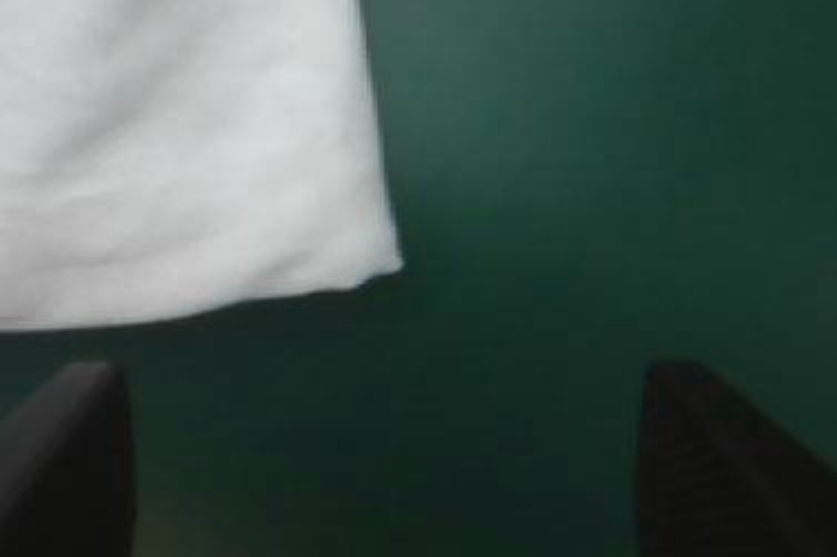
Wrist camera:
To point right at the white cloth at pixel (23, 61), I need to shift 0.06 m left and 0.02 m up.
Measured along the approach axis, the fingertips are short of the white cloth at pixel (23, 61) by 0.07 m.
